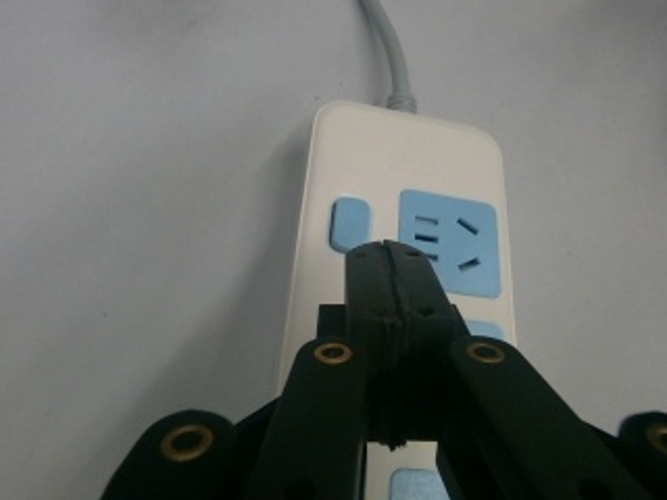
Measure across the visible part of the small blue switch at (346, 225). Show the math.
Actual size ~ 1.2 cm
Endpoints: (330, 225), (369, 225)
Size in the image = 369 - 330 = 39 px
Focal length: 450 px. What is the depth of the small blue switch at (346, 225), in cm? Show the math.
Distance from the camera = focal length * actual size / size in the image = 450 * 1.2 / 39 = 13.8 cm
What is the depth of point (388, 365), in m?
0.076
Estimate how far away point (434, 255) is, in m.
0.142
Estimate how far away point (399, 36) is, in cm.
22.0
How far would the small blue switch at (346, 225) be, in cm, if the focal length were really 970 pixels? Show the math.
Distance from the camera = focal length * actual size / size in the image = 970 * 1.2 / 39 = 29.8 cm
